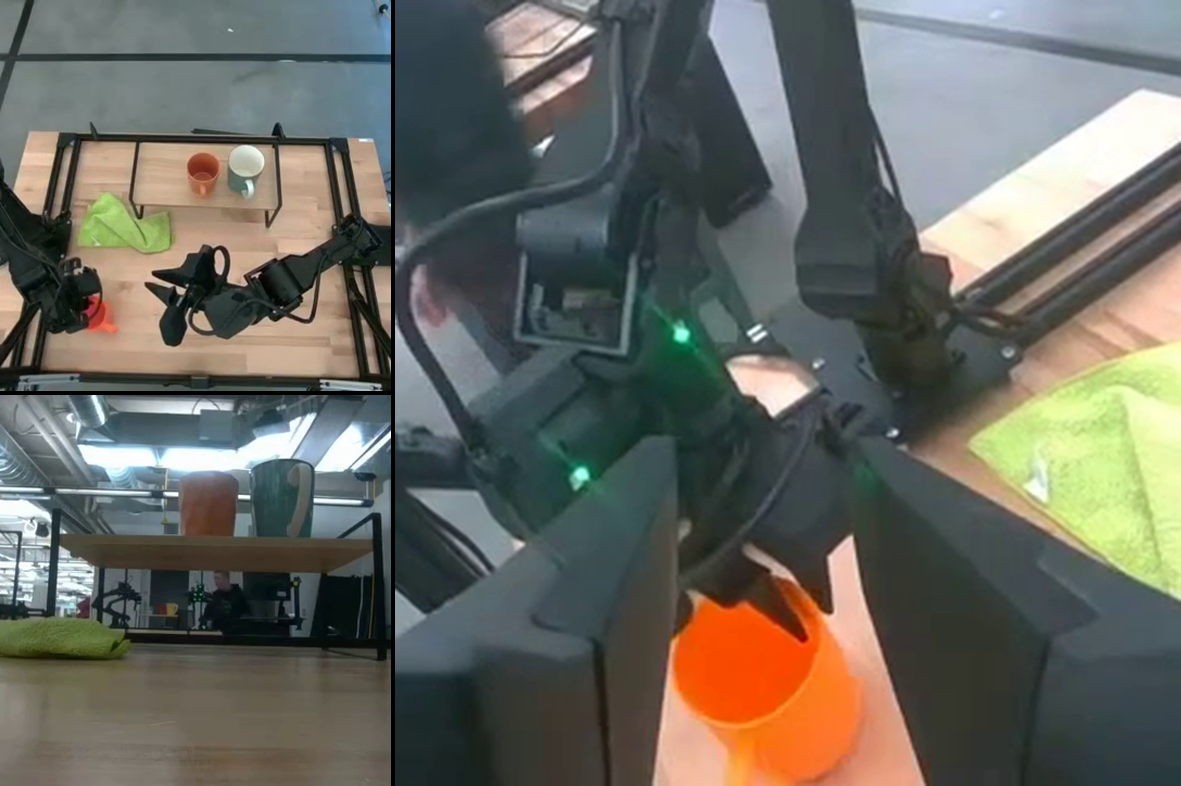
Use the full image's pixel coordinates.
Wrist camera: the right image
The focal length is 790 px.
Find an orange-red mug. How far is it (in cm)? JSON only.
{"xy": [762, 673], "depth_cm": 44.4}
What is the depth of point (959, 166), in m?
2.49
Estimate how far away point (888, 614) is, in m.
0.09
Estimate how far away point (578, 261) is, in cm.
32.7
